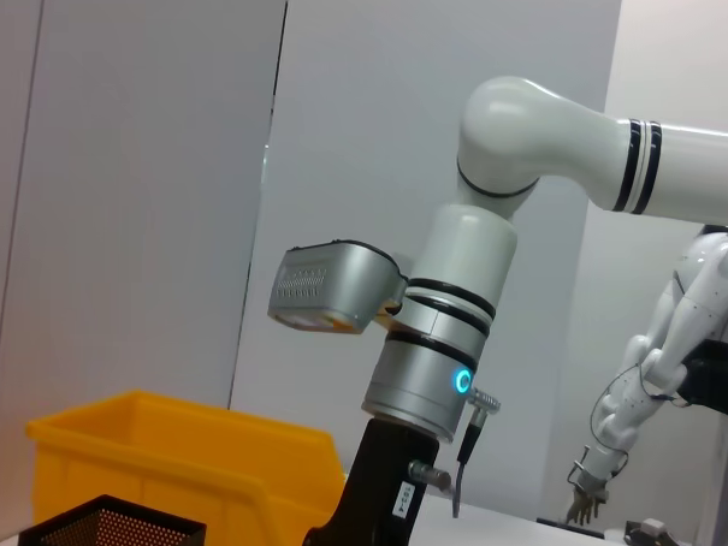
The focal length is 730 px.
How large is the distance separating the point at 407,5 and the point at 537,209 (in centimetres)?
29.4

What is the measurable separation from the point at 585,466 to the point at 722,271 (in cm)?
63.6

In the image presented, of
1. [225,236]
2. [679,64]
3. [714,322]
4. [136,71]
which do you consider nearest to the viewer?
[136,71]

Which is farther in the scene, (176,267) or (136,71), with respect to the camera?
(176,267)

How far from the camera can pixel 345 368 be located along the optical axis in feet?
3.030

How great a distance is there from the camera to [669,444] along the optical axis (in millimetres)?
2713

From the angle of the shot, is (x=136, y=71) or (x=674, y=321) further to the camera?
(x=674, y=321)

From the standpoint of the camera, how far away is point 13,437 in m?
0.592

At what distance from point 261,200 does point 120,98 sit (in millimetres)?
309

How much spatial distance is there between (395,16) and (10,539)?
689 millimetres

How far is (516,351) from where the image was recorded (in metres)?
0.881

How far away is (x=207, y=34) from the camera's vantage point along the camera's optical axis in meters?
0.760

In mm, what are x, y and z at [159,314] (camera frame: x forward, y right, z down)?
(762, -212, 43)

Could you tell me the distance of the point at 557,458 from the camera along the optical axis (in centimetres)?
273.3

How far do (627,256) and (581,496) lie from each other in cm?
98.8

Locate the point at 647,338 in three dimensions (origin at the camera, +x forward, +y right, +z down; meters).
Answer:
(2.198, 0.845, 0.196)

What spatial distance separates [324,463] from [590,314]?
2.284 m

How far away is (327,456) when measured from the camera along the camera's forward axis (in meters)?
0.599

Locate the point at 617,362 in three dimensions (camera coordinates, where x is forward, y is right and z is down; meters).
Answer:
(2.701, 0.929, 0.329)

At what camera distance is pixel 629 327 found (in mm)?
2689

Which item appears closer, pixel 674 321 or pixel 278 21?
pixel 278 21

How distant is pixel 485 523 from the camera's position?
2.615 ft

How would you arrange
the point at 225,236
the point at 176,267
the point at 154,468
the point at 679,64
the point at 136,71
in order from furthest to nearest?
1. the point at 679,64
2. the point at 225,236
3. the point at 176,267
4. the point at 136,71
5. the point at 154,468
